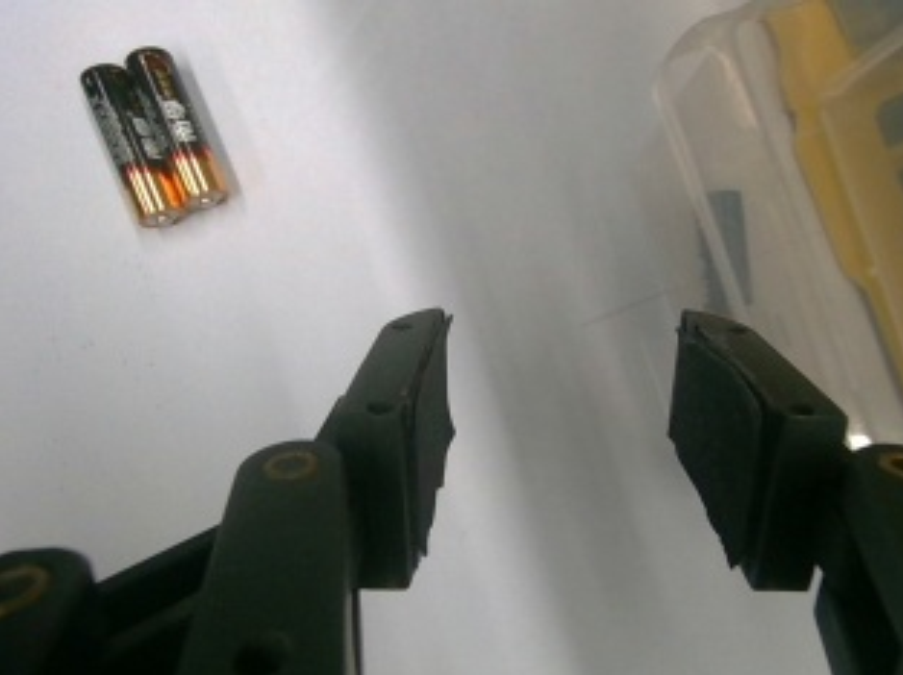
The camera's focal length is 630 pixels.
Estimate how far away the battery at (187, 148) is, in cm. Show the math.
Physical size ≈ 5.0 cm
Opposite edges: (144, 50), (213, 206)
Size in the image = √((213 − 144)² + (206 − 50)²) = 171 px
Depth = focal length × physical size / size in the image = 630 × 5.0 / 171 = 18.4 cm
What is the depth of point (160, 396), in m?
0.20
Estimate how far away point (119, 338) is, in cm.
19.6
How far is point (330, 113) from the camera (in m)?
0.21
